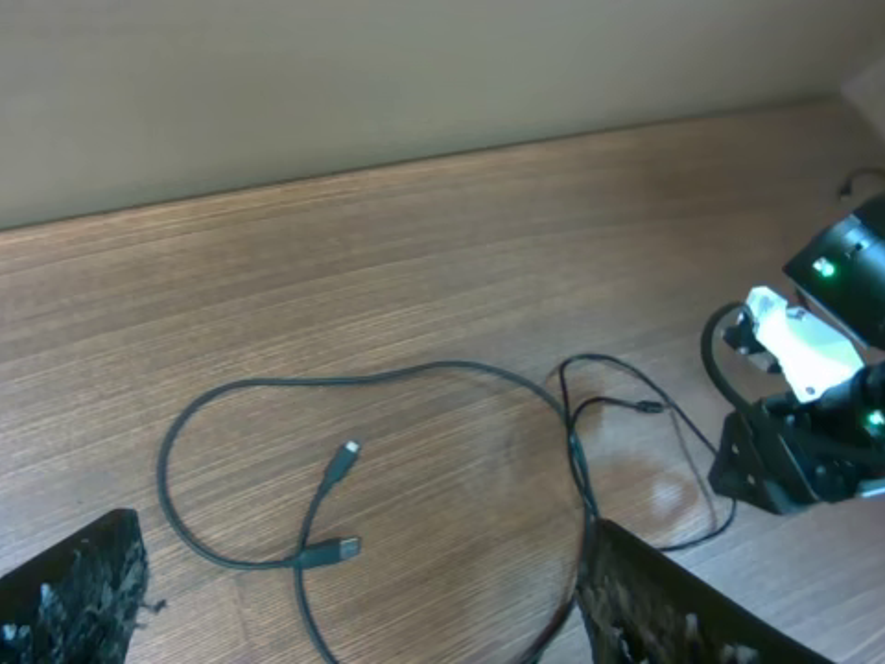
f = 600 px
What move in the plane at right angles to the fingers makes the tool tip face the small plug at (329, 552) head-on? No need to be exact. Say it as you would aloud.
left: twenty-five millimetres, down: two hundred twenty millimetres
if the hand moves 300 millimetres straight ahead, does it still fall short of the small plug at (329, 552)
(yes/no)
no
